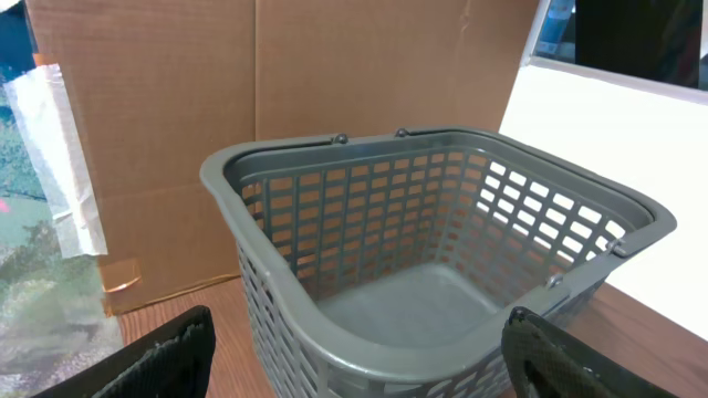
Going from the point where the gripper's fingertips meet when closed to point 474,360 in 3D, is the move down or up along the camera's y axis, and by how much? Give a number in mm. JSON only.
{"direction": "down", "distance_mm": 46}

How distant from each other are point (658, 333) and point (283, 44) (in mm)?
760

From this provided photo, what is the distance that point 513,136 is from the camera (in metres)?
0.829

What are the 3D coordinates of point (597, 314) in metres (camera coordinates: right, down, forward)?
(0.427, 0.204, 0.632)

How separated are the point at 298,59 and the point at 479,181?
1.046 feet

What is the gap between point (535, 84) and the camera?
77.4 cm

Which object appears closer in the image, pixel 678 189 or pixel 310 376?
pixel 310 376

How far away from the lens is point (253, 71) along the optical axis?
45.1 cm

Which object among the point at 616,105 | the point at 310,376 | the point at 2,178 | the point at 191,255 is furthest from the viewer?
the point at 616,105

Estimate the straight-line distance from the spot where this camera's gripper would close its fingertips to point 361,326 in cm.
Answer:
42.5

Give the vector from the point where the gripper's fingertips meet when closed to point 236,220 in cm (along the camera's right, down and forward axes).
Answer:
(-8.3, -1.9, 15.5)

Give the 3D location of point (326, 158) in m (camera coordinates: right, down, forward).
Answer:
(-0.035, -0.048, 0.421)

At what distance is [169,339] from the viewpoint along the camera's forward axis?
78 mm

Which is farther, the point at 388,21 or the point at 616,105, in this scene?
the point at 616,105

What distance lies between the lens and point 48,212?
397 millimetres

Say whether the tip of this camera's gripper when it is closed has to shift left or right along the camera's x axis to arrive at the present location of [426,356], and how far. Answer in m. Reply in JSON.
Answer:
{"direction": "right", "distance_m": 0.035}

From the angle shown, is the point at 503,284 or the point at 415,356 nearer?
the point at 415,356

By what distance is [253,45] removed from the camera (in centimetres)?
43.7

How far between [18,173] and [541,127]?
86.6 cm

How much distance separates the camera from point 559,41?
74.7 centimetres

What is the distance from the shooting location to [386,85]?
585 millimetres

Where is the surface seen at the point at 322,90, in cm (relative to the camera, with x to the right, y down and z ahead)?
(-5.0, -15.8, 51.9)

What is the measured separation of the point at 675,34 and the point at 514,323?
0.787 m

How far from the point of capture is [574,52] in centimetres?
72.8

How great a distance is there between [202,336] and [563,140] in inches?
32.43

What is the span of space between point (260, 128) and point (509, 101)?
1.955 feet

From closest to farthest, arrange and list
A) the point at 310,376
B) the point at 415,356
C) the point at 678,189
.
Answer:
the point at 415,356, the point at 310,376, the point at 678,189
